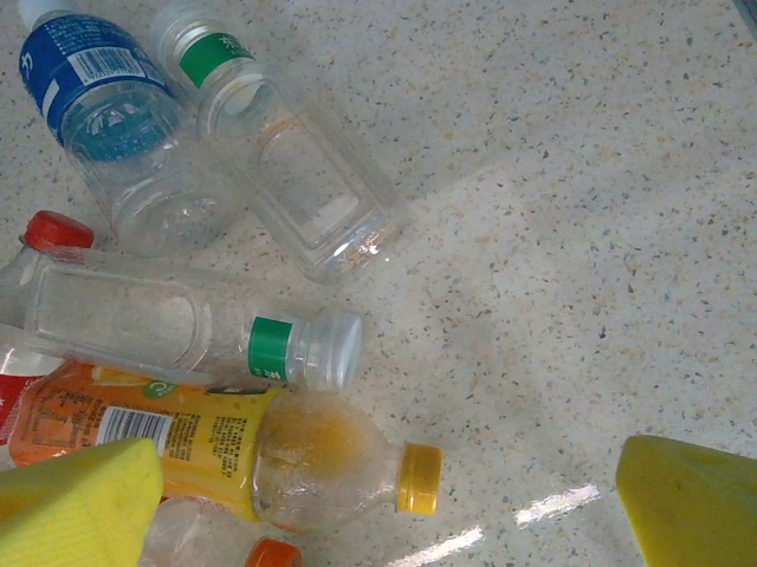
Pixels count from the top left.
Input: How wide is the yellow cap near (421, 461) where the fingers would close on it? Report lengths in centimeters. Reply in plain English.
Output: Roughly 1.8 centimeters.
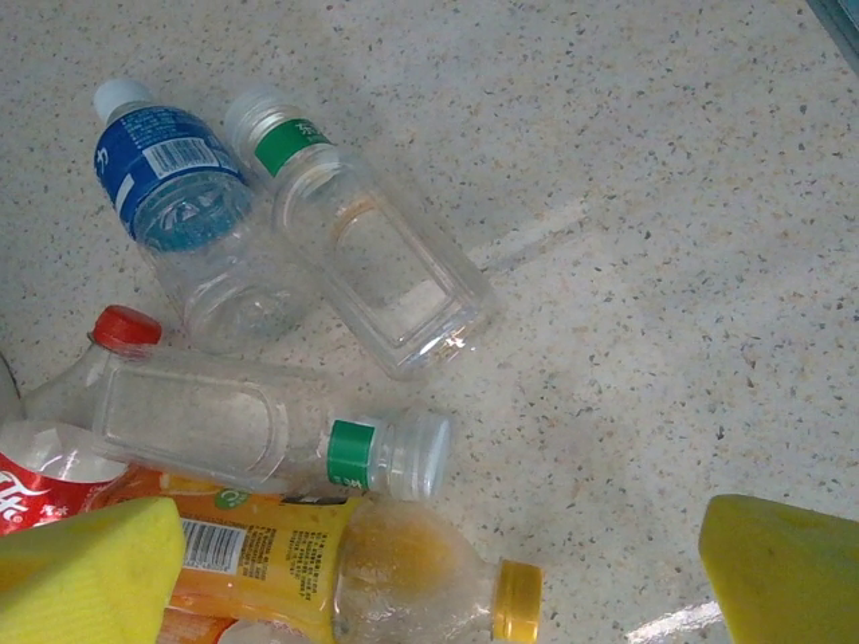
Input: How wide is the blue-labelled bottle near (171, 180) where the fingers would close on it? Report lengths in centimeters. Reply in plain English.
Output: Roughly 5.8 centimeters.
